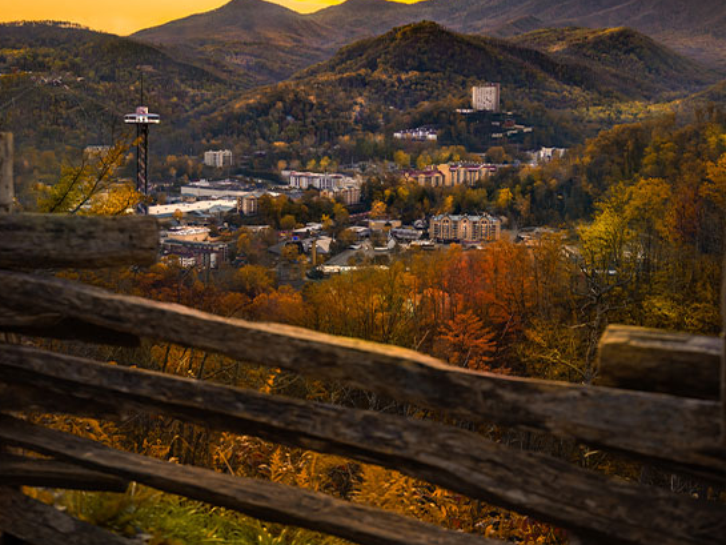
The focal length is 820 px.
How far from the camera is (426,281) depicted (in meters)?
44.2

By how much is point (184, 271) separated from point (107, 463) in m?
23.5

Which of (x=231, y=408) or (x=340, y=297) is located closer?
(x=231, y=408)

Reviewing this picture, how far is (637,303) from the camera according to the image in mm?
33694

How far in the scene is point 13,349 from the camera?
276cm

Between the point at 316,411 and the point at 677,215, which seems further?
the point at 677,215

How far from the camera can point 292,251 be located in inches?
2160

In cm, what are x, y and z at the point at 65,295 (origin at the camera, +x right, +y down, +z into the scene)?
(-95, 7, 263)

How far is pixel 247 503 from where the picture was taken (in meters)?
2.49

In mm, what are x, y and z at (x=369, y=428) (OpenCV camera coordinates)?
(18, 422, 2221)

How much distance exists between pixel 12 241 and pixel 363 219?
2935 inches

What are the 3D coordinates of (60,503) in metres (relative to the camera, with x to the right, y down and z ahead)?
(-1.12, 0.86, 3.09)

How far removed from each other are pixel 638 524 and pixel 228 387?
1219mm

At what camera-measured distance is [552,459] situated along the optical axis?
6.52 feet

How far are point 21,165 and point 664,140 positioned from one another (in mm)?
45837

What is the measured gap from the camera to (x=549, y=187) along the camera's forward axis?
231 ft

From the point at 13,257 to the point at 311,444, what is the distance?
1.20m

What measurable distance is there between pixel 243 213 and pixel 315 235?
845cm

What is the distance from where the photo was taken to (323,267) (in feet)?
176

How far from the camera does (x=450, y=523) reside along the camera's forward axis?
6461 millimetres

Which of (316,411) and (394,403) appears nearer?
(316,411)

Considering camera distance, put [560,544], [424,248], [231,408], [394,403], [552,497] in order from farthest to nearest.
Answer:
[424,248], [394,403], [560,544], [231,408], [552,497]

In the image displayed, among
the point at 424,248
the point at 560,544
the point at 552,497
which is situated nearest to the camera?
the point at 552,497
